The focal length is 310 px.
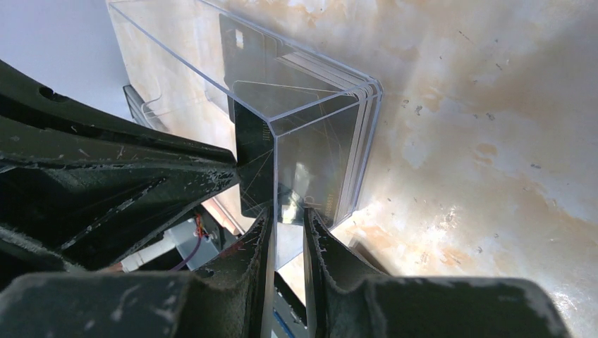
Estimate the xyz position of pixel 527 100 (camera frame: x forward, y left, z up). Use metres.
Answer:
(0.097, -0.074, 0.023)

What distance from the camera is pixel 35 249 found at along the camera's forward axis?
11.3cm

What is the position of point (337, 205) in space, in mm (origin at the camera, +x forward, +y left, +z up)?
(175, -22, -20)

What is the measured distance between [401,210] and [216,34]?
0.188 meters

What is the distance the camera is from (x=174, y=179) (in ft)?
0.446

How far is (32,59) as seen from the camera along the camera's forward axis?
51.1 cm

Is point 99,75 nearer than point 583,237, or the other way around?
point 583,237

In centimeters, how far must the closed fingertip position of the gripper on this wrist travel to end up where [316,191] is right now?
1.7

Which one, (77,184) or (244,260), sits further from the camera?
(77,184)

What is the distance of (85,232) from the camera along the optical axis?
128mm

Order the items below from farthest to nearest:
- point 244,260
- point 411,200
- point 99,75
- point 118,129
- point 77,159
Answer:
point 99,75, point 411,200, point 118,129, point 77,159, point 244,260

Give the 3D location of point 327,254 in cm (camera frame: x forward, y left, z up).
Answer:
(8.8, -0.8, -2.4)

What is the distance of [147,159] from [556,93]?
14.3 centimetres

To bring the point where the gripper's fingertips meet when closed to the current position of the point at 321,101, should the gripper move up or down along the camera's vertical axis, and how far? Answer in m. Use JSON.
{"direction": "up", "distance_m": 0.051}

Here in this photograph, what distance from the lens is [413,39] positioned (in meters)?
0.118

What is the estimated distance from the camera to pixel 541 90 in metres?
0.093

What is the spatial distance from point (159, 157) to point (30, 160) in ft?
0.133

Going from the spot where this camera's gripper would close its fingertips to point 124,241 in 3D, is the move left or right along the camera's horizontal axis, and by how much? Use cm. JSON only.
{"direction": "left", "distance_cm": 7.6}

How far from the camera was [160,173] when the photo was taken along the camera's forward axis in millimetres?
131

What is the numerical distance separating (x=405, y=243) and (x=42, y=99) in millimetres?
178

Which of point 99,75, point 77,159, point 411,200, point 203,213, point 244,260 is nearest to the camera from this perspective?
point 244,260

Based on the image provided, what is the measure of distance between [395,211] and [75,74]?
0.652 meters

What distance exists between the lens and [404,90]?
0.429 feet

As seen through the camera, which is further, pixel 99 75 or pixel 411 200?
pixel 99 75

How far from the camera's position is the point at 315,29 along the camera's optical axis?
0.156 m

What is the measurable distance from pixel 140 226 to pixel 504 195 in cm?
15.4

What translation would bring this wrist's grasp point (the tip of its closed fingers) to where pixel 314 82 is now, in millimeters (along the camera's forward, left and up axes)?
(1, -11, 64)
